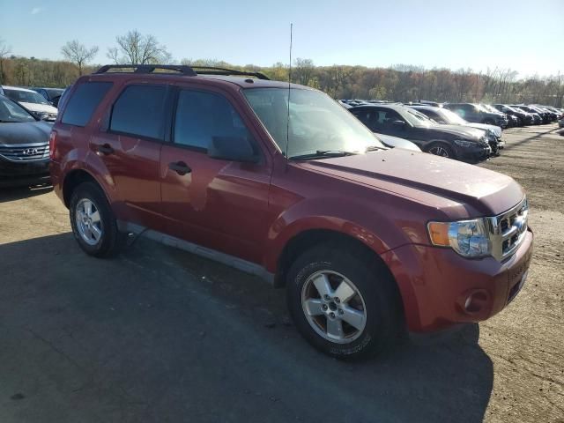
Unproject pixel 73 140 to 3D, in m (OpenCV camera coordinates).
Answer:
(-2.23, -0.76, 4.58)

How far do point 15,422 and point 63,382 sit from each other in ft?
1.19

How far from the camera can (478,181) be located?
10.1 feet

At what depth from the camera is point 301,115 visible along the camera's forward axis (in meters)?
3.72

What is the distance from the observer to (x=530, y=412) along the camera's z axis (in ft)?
8.29

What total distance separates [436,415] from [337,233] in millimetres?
1229

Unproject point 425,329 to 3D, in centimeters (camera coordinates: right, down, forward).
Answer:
(87, 72, 261)

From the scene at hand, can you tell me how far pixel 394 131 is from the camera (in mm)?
11156

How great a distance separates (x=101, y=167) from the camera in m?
4.30

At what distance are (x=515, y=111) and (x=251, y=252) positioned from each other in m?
39.1

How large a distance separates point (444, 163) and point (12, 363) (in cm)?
353

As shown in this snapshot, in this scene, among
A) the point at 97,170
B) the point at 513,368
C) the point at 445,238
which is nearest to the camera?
the point at 445,238

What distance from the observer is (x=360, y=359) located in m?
2.90

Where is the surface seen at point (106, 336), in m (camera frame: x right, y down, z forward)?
(-1.31, 0.93, 3.18)

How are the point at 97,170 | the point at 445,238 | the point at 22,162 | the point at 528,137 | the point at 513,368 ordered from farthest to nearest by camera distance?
the point at 528,137
the point at 22,162
the point at 97,170
the point at 513,368
the point at 445,238

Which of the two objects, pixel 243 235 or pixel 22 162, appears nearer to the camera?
pixel 243 235

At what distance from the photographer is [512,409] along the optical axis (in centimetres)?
255

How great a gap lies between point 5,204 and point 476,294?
6825 mm

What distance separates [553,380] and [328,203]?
1.89m

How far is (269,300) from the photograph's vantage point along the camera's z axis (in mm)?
3842

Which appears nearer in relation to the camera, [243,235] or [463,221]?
[463,221]

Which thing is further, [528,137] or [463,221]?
[528,137]

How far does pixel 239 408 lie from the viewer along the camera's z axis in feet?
8.20
